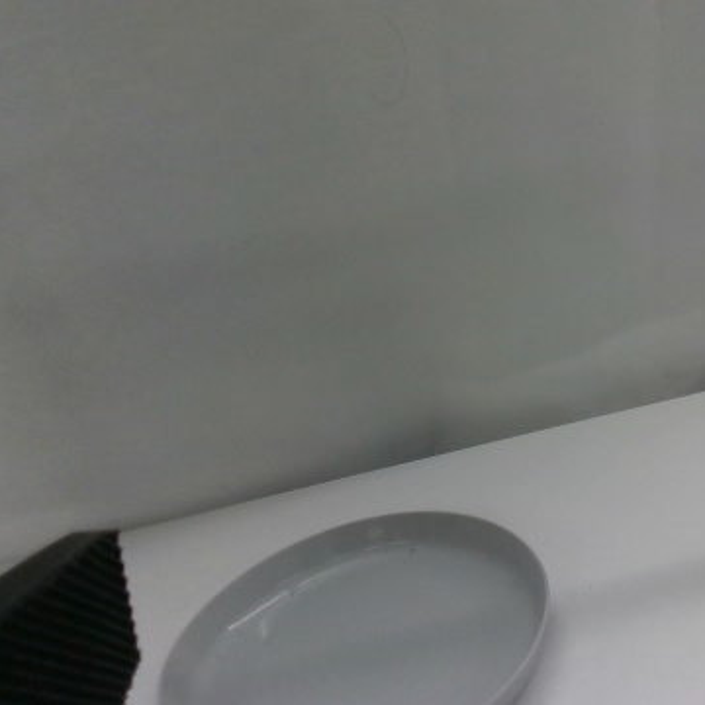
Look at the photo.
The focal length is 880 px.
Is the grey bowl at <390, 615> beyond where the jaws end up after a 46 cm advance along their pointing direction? Nope
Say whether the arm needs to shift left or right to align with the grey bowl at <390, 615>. Left for the grey bowl at <390, 615>.
